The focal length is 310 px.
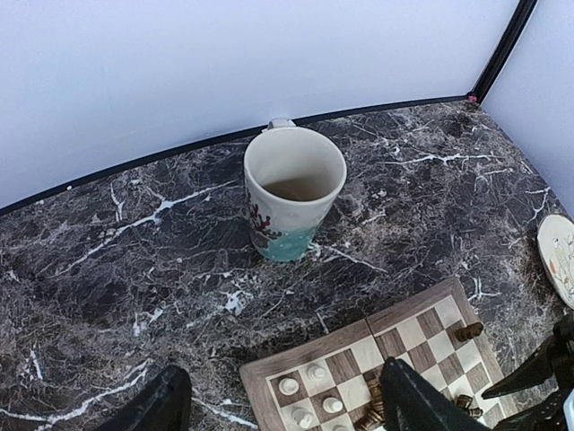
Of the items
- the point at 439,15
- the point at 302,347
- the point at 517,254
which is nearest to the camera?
the point at 302,347

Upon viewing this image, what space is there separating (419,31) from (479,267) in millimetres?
418

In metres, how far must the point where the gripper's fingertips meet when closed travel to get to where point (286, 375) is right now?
0.209

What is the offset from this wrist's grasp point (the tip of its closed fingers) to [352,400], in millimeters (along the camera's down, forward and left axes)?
(129, 172, -71)

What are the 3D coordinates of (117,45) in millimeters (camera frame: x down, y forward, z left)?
(-204, 294, 193)

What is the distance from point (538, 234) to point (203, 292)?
53.8 centimetres

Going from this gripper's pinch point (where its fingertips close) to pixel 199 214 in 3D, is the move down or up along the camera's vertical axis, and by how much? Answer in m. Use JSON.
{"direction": "up", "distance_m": 0.057}

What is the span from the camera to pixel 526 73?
1.744ft

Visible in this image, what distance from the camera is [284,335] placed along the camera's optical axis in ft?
1.053

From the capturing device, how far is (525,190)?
19.20 inches

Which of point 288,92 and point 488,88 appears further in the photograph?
point 488,88

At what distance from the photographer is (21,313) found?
288 millimetres

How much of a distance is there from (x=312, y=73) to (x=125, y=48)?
0.287 m

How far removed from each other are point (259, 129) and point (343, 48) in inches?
7.62

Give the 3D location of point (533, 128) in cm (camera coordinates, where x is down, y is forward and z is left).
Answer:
(-22.0, 56.9, -63.8)

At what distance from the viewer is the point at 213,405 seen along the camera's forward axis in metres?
0.273

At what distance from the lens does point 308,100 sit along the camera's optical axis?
0.505m

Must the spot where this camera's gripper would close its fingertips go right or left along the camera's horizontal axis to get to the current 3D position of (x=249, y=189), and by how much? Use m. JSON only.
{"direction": "left", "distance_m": 0.028}

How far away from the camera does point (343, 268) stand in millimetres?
371

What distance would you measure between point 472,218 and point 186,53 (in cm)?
48.9

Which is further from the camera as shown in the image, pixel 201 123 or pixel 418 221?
pixel 201 123

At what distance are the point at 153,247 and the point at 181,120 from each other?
0.196 m

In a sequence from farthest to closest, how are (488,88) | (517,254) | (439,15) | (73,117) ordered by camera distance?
(488,88), (439,15), (517,254), (73,117)

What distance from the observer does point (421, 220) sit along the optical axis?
42.1cm

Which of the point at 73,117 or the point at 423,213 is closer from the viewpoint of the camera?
the point at 73,117

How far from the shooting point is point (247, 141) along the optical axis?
1.543 feet

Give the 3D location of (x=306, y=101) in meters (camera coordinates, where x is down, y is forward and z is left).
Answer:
(-0.198, 0.507, -0.047)
